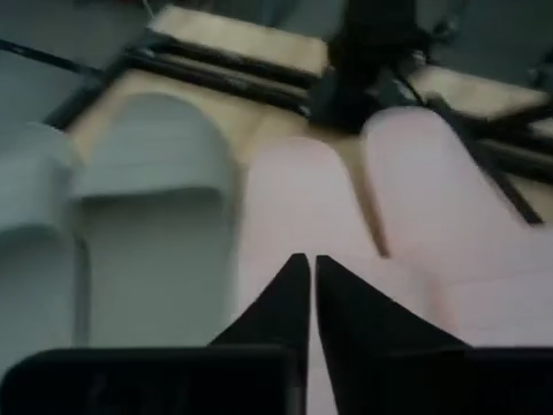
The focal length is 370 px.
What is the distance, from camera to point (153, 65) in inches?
23.74

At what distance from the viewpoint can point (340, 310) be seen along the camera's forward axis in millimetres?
74

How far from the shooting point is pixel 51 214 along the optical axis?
212mm

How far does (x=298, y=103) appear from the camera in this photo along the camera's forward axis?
55.2 centimetres

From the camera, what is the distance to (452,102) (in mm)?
564

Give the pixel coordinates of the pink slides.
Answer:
(298, 219)

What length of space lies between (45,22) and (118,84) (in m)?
2.373

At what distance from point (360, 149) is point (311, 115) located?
8.3 cm

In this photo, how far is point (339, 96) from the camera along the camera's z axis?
0.490 meters

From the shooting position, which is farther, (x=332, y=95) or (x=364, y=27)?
(x=332, y=95)

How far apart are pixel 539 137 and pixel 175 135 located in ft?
1.663

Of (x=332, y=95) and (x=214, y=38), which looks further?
(x=214, y=38)

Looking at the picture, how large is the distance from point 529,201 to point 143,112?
0.472 m

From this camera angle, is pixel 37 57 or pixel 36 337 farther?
pixel 37 57

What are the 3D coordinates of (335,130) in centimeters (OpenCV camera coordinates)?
(8.2, -10.6, 51.8)

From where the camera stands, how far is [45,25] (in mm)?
2342

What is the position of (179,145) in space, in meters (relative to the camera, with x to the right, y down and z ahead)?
(-0.064, -0.040, 0.245)

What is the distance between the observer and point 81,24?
92.79 inches
